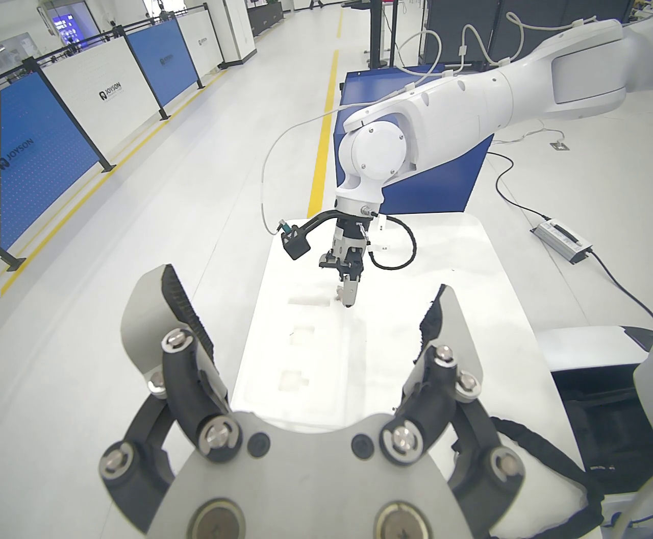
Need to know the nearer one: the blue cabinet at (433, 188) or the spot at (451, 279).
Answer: Of the spot at (451, 279) and the blue cabinet at (433, 188), the one nearer the lens is the spot at (451, 279).
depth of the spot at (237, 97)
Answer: The camera's distance to the spot at (237, 97) comes out to 363.2 cm.
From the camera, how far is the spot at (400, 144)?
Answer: The scene depth at the spot at (400, 144) is 33.0 cm.
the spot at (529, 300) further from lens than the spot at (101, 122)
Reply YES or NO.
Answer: NO
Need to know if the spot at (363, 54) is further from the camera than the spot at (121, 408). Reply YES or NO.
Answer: YES
